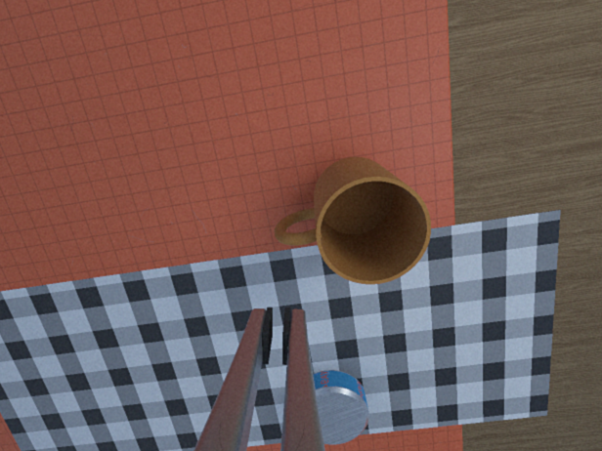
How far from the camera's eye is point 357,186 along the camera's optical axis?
13.82 inches

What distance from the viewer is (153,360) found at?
1.396 ft

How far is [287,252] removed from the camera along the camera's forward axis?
37.8 cm

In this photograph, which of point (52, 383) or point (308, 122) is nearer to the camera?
point (308, 122)

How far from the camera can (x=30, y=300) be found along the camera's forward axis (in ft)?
1.321

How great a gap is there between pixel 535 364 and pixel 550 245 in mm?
152

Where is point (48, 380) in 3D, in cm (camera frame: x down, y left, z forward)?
(19.4, 31.7, 43.8)

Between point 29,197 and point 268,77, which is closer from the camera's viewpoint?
point 268,77

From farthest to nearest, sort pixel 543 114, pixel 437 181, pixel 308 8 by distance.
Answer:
pixel 543 114
pixel 437 181
pixel 308 8

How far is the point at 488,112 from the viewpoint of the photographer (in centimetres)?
122.2

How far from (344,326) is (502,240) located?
7.63 inches

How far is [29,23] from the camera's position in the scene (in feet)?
1.030

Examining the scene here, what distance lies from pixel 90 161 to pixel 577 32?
1.468 m

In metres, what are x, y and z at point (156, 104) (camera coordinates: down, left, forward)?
(-0.115, 0.137, 0.334)

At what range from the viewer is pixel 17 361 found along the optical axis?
0.430 metres

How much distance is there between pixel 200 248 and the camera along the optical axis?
37.9 centimetres

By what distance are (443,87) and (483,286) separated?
8.48 inches
